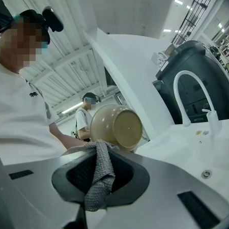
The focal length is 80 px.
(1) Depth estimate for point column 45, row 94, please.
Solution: Approximately 1.87 meters.
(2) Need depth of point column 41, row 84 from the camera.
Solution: 1.44 meters.
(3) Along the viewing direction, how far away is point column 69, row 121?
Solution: Maybe 3.09 meters.
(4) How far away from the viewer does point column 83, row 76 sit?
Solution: Somewhere near 2.15 meters.
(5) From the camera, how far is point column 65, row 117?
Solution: 3.09 meters from the camera.
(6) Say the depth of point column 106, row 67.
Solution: About 1.91 meters from the camera.
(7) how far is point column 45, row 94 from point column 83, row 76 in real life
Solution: Estimated: 1.41 meters.
